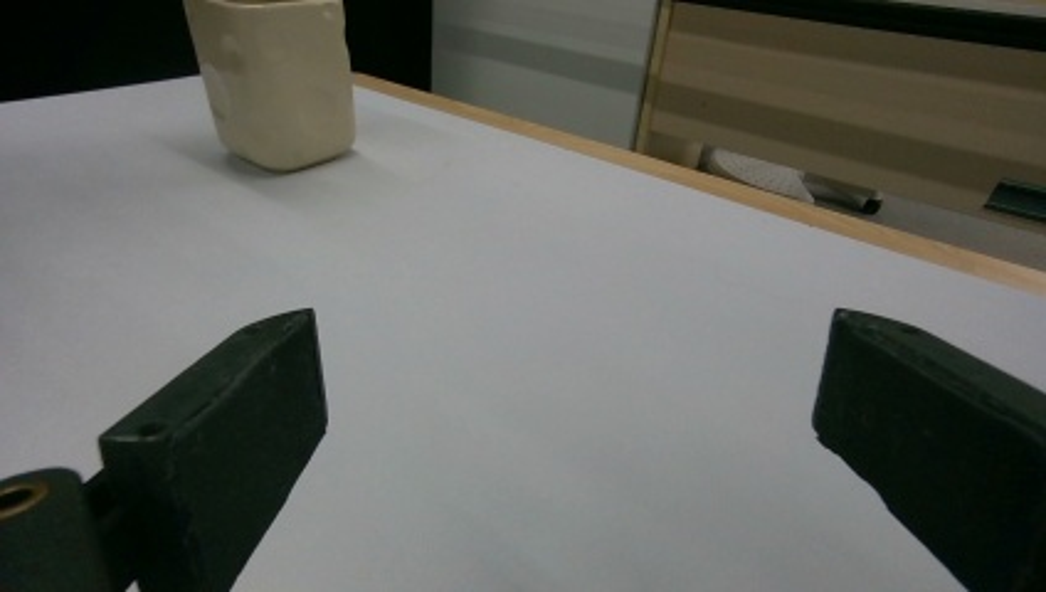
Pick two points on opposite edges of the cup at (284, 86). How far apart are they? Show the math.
Actual size ≈ 9.6 cm
Edges: (205, 86), (351, 86)
Size in pixels = 351 - 205 = 146 px
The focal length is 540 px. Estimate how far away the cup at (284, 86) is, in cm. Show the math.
Distance = focal length * actual size / size in pixels = 540 * 9.6 / 146 = 35.5 cm
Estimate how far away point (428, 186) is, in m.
0.378
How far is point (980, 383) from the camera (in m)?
0.067
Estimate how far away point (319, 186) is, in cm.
36.8
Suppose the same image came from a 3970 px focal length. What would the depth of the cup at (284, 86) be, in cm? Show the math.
Distance = focal length * actual size / size in pixels = 3970 * 9.6 / 146 = 261.0 cm
